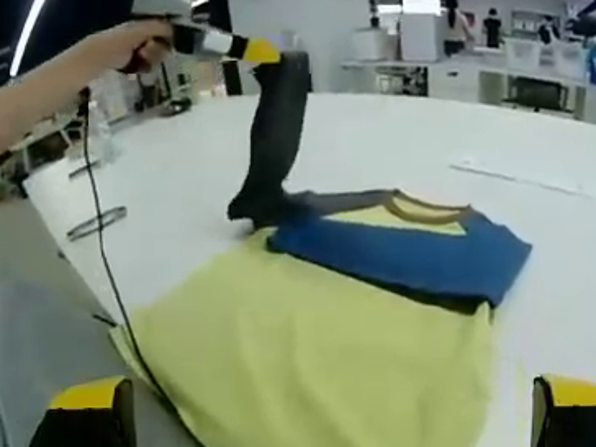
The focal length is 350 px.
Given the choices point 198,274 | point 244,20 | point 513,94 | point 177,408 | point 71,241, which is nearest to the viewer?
point 177,408

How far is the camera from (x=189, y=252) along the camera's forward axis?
484 mm

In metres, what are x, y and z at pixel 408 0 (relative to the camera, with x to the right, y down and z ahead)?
(1.507, -3.243, 4.071)

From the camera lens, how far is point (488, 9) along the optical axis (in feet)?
16.08

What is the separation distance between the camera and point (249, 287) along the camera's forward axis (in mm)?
392

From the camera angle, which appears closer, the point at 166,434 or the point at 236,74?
the point at 166,434

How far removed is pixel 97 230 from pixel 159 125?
1.00 metres

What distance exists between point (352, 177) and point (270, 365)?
1.331ft

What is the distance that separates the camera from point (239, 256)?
452 millimetres

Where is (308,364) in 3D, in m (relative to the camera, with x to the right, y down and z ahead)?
(0.008, 0.123, 0.285)

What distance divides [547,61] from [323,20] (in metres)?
1.96

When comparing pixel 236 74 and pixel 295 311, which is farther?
pixel 236 74

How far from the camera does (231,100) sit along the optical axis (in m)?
1.63

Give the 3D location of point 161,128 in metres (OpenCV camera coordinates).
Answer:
(-0.593, -0.406, 1.374)

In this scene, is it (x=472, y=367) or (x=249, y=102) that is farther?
(x=249, y=102)

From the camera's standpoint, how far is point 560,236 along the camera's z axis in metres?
0.37

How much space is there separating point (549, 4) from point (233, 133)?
22.444 feet

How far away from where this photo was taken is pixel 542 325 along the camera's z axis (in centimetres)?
26.2

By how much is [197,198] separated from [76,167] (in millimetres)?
852

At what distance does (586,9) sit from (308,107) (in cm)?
638.9

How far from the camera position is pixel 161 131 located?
52.16 inches

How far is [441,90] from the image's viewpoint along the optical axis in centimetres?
222.0

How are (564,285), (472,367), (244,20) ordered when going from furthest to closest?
1. (244,20)
2. (564,285)
3. (472,367)
